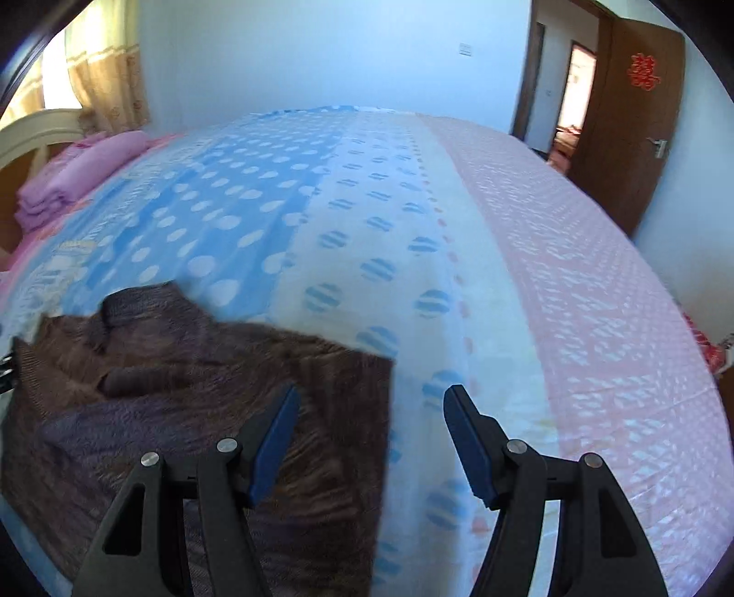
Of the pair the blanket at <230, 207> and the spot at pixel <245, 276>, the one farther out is the blanket at <230, 207>.
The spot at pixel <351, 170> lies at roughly 372 millimeters from the camera.
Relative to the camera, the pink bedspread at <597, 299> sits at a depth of 223 millimeters.
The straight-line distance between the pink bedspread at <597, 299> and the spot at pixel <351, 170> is 361 millimeters.
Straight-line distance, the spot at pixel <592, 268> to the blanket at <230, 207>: 458 millimeters.
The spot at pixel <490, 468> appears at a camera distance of 65 millimeters.
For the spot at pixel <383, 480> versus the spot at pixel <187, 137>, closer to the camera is the spot at pixel <383, 480>.
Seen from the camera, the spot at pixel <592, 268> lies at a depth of 258 millimeters.
